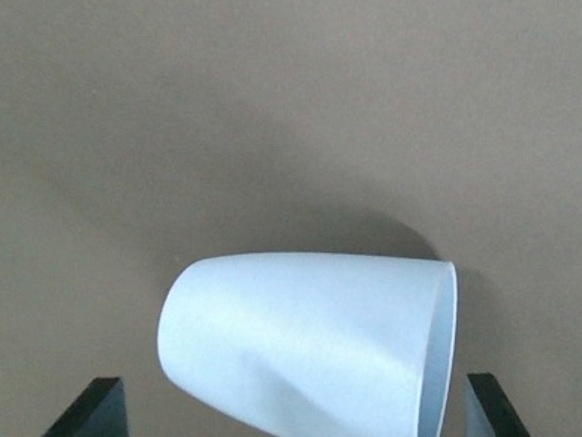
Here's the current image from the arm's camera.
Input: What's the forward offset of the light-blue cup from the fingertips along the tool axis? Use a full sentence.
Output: Counting only the direction the gripper points, the light-blue cup is ahead of the jaw tips by 0.6 in.
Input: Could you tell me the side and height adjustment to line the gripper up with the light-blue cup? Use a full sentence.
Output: The sideways and vertical offset from the gripper's axis to the light-blue cup is 0.3 in to the right and 0.5 in up.
